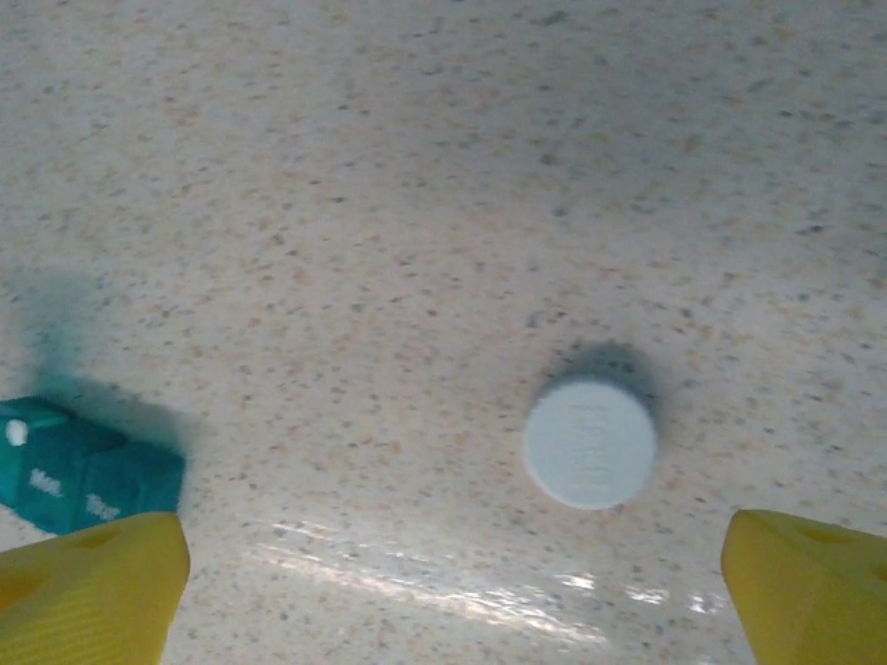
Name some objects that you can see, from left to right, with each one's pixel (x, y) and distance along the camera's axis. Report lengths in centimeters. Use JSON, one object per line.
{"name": "teal plastic toy", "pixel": [20, 417], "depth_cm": 21.3}
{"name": "white bottle cap", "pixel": [591, 444], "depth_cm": 16.7}

